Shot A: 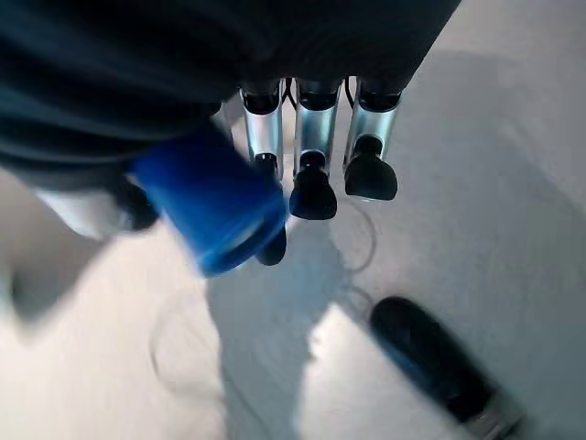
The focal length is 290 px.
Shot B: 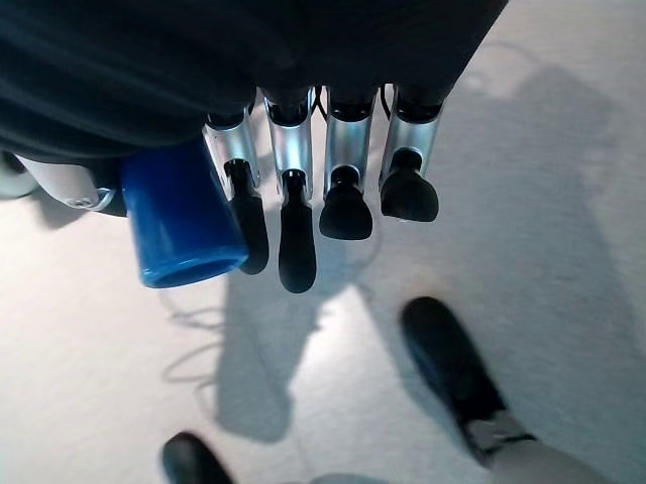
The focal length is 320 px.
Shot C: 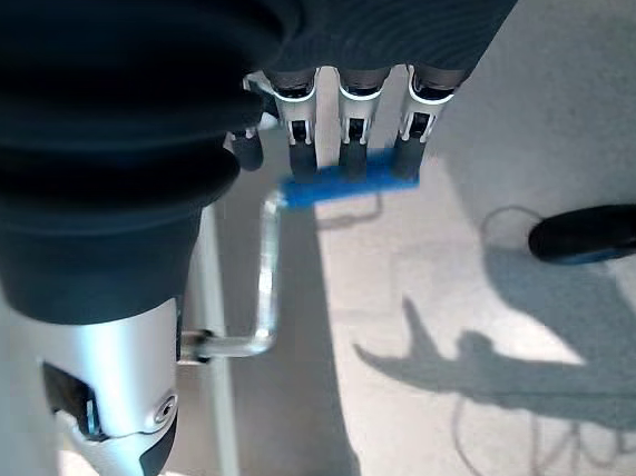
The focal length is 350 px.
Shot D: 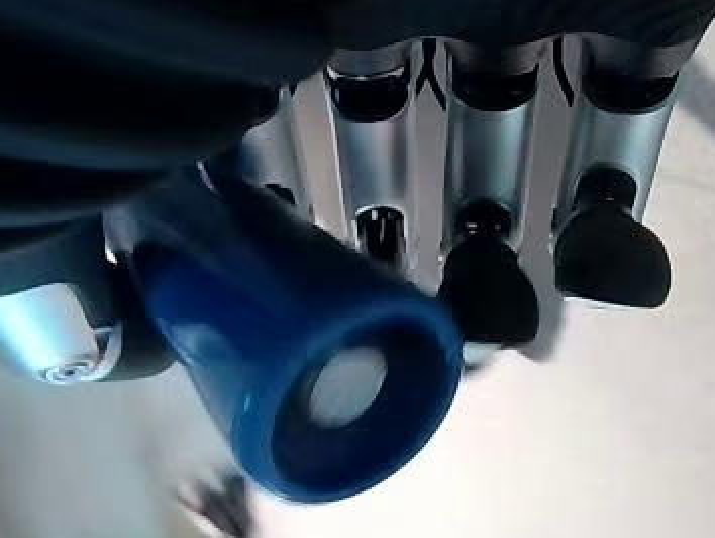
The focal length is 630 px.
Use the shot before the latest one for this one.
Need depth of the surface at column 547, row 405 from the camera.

From the look of it, the surface at column 547, row 405 is 47.9 cm from the camera.

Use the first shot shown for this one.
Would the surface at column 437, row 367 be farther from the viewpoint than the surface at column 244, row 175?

yes

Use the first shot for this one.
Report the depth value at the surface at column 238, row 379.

The surface at column 238, row 379 has a depth from the camera of 37.5 cm.

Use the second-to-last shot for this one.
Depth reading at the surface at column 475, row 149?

The surface at column 475, row 149 lies at roughly 52.1 cm from the camera.

